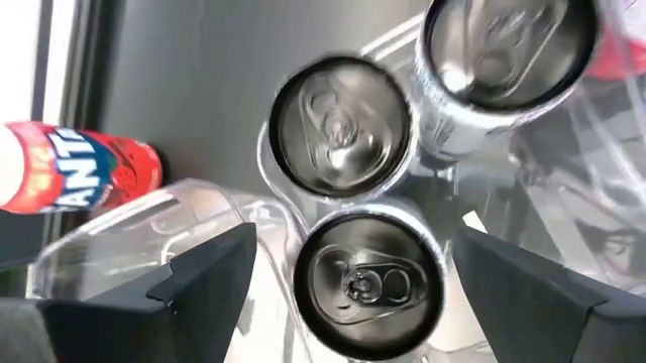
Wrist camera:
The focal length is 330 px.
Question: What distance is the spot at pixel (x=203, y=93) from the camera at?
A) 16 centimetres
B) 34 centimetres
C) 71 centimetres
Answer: B

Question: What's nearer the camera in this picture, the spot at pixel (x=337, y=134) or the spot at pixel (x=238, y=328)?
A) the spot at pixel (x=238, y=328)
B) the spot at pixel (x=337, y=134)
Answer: B

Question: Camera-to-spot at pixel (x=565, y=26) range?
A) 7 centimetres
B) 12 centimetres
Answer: B

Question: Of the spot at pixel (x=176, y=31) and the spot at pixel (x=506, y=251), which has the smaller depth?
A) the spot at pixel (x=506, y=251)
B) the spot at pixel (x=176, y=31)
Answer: A

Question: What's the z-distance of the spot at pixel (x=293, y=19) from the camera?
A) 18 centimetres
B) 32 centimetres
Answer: B

